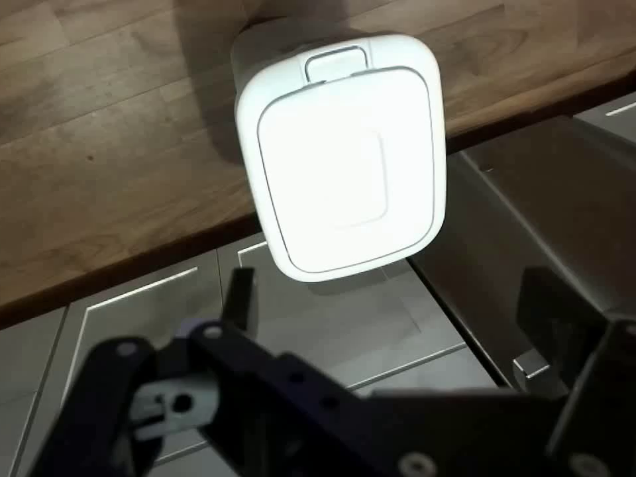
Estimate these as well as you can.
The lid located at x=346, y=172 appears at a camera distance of 75 cm.
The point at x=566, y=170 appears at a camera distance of 113 cm.
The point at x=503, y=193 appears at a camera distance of 113 cm.
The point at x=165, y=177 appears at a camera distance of 129 cm.
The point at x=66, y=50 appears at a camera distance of 109 cm.
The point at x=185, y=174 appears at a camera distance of 129 cm.
